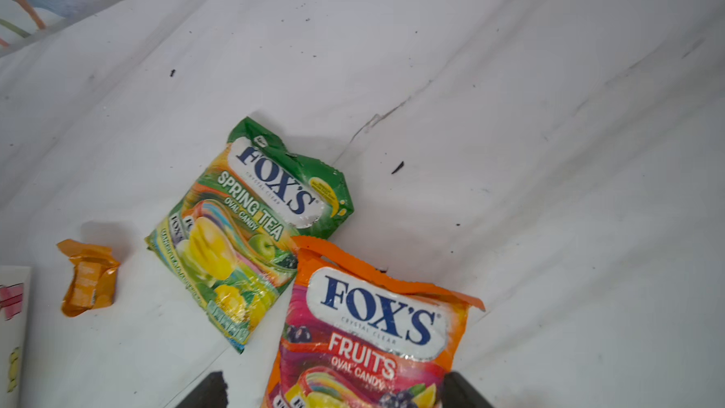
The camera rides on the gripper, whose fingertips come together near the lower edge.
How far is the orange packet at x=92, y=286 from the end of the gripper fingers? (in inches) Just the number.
11.4
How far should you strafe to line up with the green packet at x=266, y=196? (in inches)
2.2 to the left
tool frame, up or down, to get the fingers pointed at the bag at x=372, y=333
down
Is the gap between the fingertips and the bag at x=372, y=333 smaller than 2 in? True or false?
False.
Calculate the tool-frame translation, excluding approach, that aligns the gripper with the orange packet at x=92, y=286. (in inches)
9.2 to the left, 2.9 down
